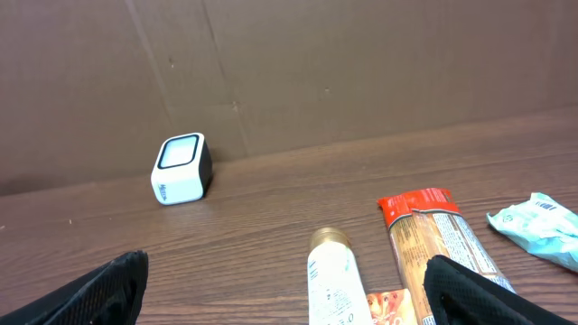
| closest to fingertips between the teal wrapper and the gold cap | The gold cap |
